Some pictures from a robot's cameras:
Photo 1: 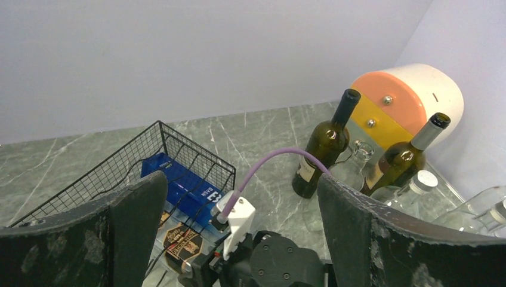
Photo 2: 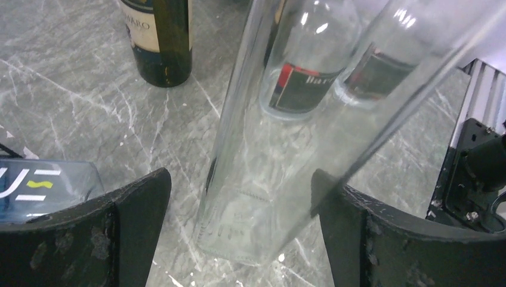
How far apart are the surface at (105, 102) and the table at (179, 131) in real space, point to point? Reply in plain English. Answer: Close to 101 millimetres.
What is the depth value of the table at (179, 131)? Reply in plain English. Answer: Close to 328 millimetres.
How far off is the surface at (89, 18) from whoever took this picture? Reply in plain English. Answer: About 383 millimetres.
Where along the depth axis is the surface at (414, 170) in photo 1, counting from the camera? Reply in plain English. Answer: Around 496 millimetres.
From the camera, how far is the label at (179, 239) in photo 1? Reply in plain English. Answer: Estimated at 431 millimetres.
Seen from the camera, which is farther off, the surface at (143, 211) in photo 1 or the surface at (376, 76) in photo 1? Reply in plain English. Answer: Probably the surface at (376, 76) in photo 1.
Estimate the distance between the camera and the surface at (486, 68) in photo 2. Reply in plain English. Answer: 531 millimetres or so.
